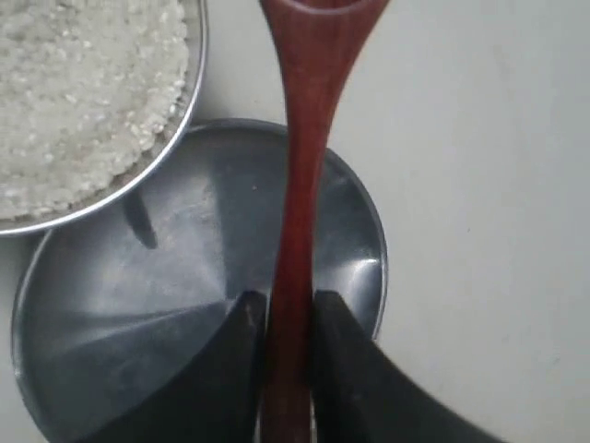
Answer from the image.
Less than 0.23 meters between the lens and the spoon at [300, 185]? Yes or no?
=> Yes
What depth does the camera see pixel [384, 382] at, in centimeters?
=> 7.6 centimeters
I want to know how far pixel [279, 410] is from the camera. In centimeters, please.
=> 10.6 centimeters
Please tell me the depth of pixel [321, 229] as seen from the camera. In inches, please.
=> 10.6 inches
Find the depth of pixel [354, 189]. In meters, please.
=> 0.264 meters
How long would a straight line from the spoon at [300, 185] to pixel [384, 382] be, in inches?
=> 1.8 inches
